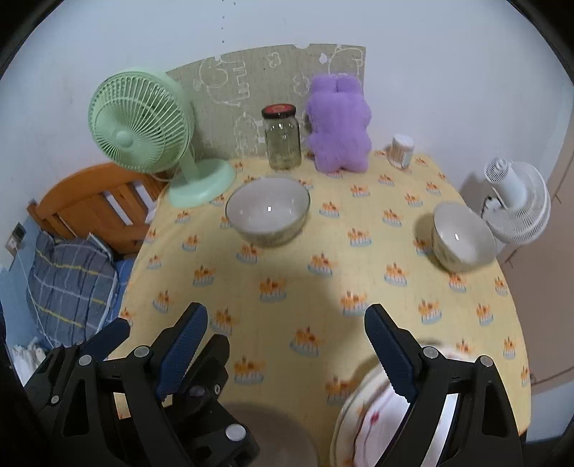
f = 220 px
So how far is the spot at pixel column 263, row 207 from the spot at pixel column 238, row 100, in centimeters? I get 28.6 cm.
From where the camera sits, does the spot at pixel column 240, row 59 lie nearer than the spot at pixel column 314, row 387? no
Determine whether the spot at pixel column 318, row 401 or the spot at pixel column 249, row 271 is closer to the camera. The spot at pixel column 318, row 401 is nearer the lens.
So how far away from us is the spot at pixel column 263, row 207 in this picture, in centimeters? Depth: 36.4 cm.
Range to the spot at pixel column 238, row 100, in centimeters? Approximately 42.3 cm.
